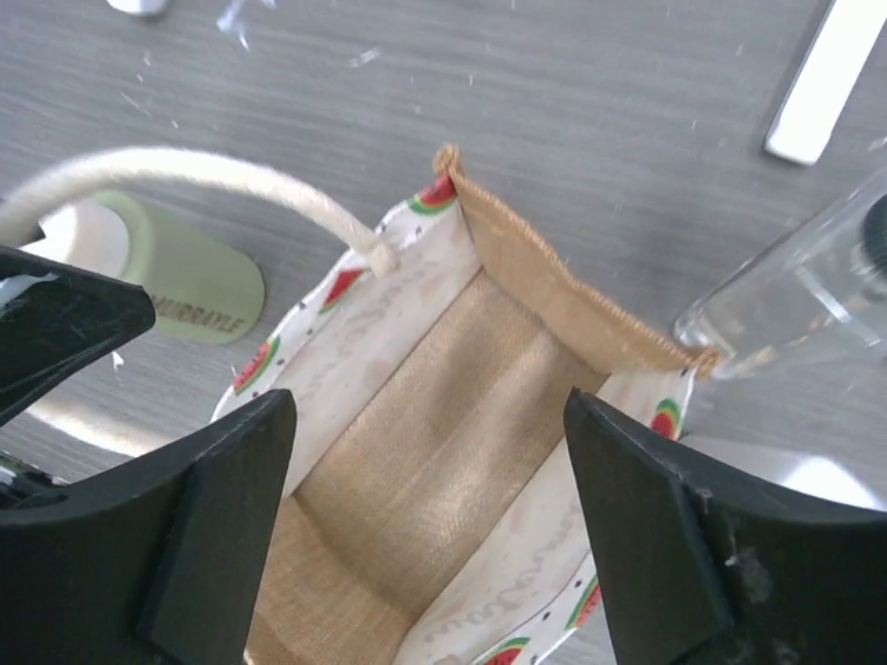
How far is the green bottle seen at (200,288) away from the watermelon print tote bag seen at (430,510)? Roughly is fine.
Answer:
Between the green bottle seen at (200,288) and the watermelon print tote bag seen at (430,510), the distance is 196 mm.
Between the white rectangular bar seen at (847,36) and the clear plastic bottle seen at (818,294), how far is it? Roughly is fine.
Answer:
The estimated distance from the white rectangular bar seen at (847,36) to the clear plastic bottle seen at (818,294) is 246 mm.
